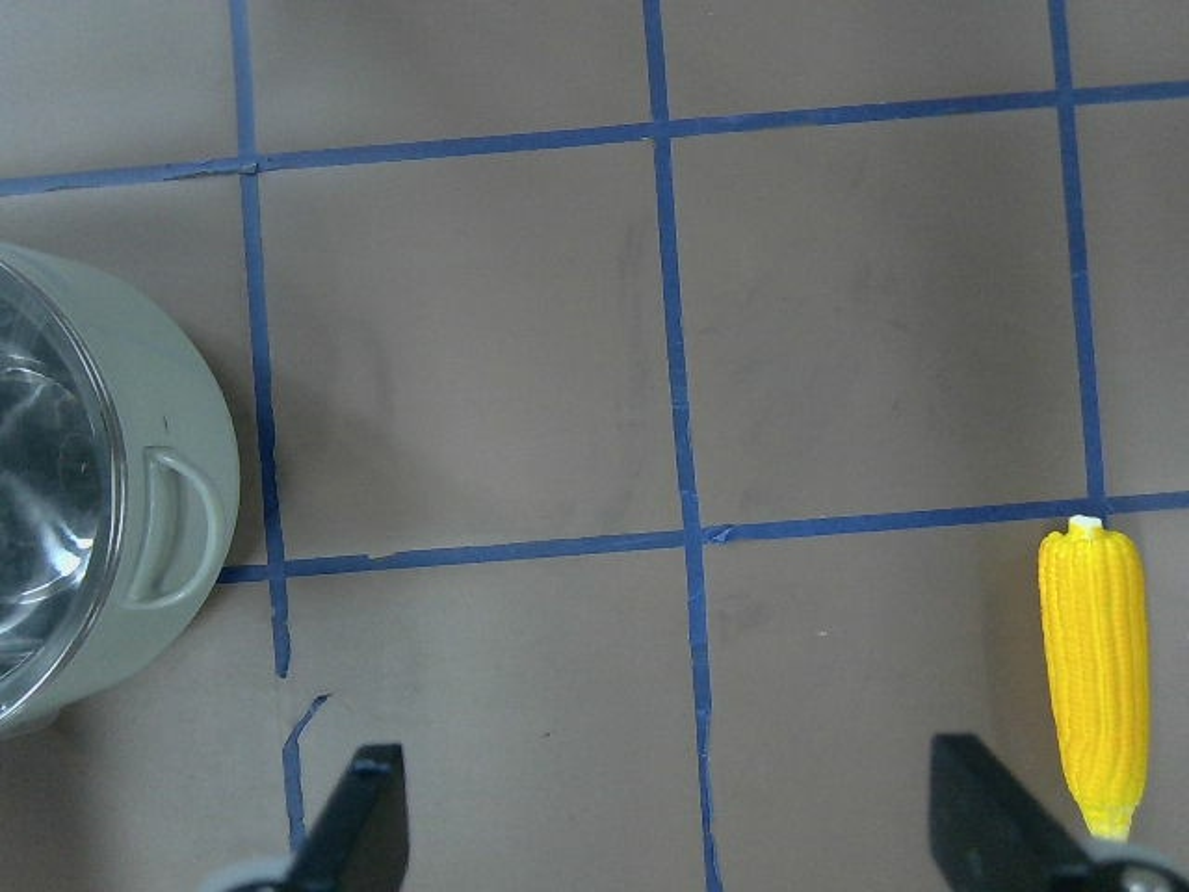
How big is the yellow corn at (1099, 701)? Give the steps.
True size ≈ 17.9 cm
Endpoints: (1087, 518), (1108, 837)
Size in the image = √((1108 - 1087)² + (837 - 518)²) = 320 px
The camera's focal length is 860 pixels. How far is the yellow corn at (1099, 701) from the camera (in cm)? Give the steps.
Distance from the camera = focal length · true size / size in the image = 860 · 17.9 / 320 = 48.1 cm
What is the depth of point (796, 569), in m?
0.503
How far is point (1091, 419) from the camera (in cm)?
50.0
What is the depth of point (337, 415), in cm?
50.5
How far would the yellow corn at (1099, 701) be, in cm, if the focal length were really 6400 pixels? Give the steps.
Distance from the camera = focal length · true size / size in the image = 6400 · 17.9 / 320 = 358.0 cm
